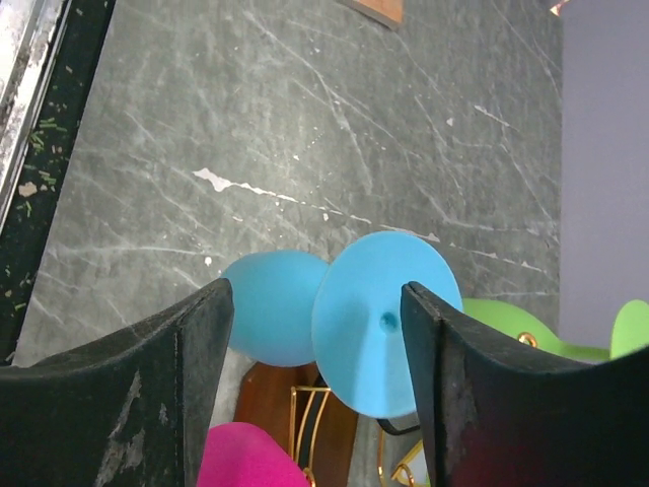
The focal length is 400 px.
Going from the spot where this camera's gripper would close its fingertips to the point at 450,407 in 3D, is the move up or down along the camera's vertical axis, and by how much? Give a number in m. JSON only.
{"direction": "down", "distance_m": 0.019}

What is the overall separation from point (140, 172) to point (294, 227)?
0.16 metres

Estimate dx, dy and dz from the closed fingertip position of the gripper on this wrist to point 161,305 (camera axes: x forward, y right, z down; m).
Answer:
(0.217, -0.154, 0.043)

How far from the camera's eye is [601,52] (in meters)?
0.69

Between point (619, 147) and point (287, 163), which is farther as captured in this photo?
point (619, 147)

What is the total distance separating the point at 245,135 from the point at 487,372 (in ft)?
1.31

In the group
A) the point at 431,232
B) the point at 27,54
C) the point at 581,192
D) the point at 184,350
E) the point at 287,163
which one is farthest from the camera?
the point at 581,192

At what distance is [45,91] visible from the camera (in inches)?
13.73

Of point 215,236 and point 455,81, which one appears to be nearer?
point 215,236

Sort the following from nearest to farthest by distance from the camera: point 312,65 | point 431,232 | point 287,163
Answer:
point 287,163 → point 312,65 → point 431,232

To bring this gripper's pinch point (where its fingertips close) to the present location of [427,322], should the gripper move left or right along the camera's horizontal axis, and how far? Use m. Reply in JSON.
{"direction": "right", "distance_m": 0.028}

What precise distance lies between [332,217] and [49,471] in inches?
16.29

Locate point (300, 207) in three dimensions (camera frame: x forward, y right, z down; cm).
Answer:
(44.7, -3.5, -3.7)

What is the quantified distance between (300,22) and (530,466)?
515 mm

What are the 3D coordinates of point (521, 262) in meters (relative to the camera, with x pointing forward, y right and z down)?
(0.620, 0.296, 0.034)

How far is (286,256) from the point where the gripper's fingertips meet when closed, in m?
0.11

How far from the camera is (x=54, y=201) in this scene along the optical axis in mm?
347

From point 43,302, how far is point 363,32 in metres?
0.47

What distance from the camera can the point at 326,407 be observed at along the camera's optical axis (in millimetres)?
415

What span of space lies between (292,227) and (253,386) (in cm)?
16.8

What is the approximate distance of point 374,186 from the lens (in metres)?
0.50

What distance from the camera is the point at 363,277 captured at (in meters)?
0.16

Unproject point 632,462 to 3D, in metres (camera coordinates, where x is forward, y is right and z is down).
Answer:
(0.039, 0.029, 0.022)

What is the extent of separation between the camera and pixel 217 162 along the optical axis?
1.337 ft

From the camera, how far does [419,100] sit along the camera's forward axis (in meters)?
0.55

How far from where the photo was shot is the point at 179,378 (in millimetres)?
98
